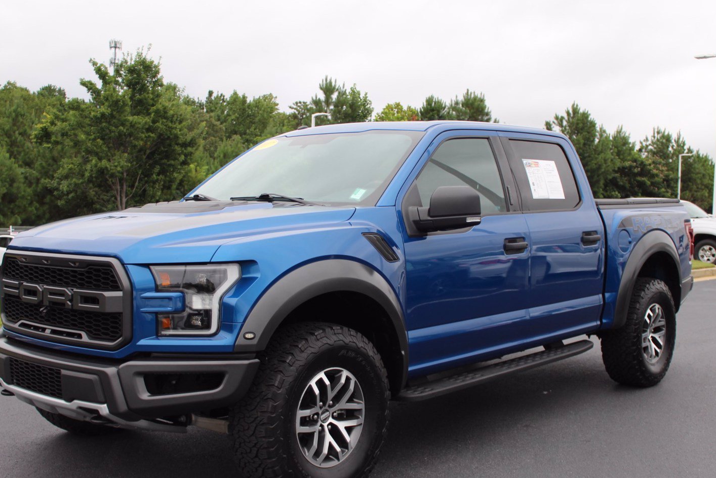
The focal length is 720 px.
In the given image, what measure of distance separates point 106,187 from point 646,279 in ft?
78.7

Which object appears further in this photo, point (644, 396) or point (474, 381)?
point (644, 396)

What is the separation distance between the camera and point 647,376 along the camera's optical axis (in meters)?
5.81

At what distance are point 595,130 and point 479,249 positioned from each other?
61.4m

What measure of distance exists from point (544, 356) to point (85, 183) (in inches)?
927

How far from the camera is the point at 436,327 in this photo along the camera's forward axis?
4.05 metres

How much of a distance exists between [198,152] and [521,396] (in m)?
30.7

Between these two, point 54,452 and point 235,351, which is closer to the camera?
point 235,351

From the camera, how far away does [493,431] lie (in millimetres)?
4798

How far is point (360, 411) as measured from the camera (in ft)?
11.8

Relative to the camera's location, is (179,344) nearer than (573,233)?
Yes

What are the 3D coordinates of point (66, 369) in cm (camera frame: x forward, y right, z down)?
(312, -126, 57)

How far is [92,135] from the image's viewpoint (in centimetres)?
2445

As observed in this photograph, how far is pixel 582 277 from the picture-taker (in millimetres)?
5095

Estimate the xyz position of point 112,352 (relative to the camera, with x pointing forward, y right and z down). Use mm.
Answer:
(3096, -1054, 487)

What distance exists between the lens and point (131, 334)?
3.05 m

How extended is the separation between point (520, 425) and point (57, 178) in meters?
26.4

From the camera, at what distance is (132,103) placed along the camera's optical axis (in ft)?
81.8

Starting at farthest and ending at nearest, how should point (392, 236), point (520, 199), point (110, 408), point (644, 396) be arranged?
point (644, 396) → point (520, 199) → point (392, 236) → point (110, 408)

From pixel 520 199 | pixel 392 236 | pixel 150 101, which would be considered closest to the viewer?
pixel 392 236

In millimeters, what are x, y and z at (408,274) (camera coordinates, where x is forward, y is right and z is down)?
(3854, 269, 189)

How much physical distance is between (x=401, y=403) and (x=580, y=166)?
2.31 m

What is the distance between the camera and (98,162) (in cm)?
2448
